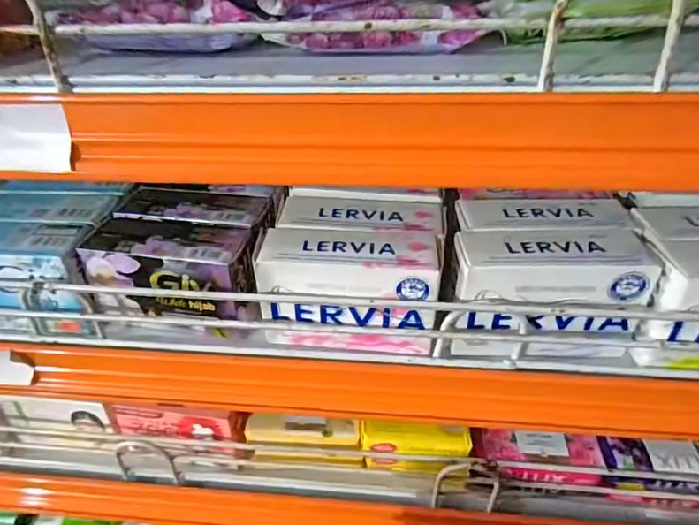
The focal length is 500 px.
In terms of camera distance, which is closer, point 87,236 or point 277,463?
point 87,236

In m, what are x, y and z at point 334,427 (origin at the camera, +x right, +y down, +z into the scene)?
(-0.012, 0.119, 0.366)

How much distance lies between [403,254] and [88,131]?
0.156 meters

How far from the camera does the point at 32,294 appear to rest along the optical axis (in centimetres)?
27.8

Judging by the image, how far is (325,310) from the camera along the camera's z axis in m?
0.272

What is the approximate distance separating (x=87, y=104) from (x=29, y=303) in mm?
140

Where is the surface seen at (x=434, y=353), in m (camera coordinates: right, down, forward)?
(0.046, 0.050, 0.281)

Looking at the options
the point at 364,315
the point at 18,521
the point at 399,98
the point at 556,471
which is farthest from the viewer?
the point at 18,521

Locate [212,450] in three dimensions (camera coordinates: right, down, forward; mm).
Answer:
(-105, 143, 379)

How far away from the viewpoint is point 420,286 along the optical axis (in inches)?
10.02

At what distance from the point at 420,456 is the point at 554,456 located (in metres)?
0.092

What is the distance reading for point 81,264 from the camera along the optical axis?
277 millimetres

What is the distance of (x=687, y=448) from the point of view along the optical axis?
1.186 ft

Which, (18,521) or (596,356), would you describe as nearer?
(596,356)

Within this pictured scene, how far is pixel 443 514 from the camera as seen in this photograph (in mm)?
392

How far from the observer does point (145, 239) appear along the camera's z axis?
0.906 feet

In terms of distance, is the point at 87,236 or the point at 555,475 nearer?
the point at 87,236

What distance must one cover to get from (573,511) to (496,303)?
0.219 metres

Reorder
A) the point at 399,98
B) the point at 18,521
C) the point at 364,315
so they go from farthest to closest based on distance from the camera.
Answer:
the point at 18,521, the point at 364,315, the point at 399,98

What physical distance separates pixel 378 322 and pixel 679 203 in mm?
190

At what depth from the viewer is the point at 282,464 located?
1.274 ft

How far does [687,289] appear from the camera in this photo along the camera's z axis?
24.6 centimetres

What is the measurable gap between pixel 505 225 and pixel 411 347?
0.084 meters
